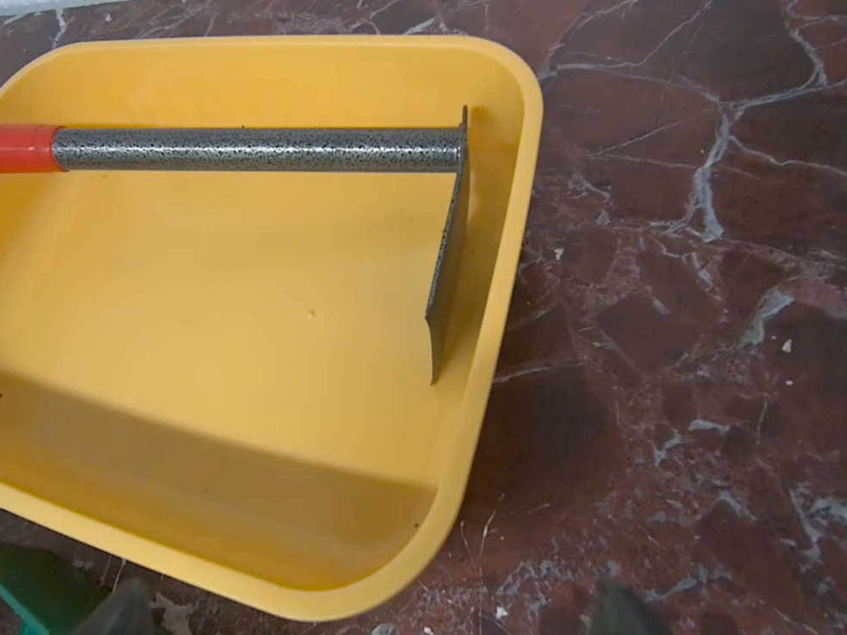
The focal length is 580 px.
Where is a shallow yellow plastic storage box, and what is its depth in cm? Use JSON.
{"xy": [143, 353], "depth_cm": 33.5}
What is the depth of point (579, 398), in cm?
26.1
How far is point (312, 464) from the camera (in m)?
0.276
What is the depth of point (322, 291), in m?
0.320
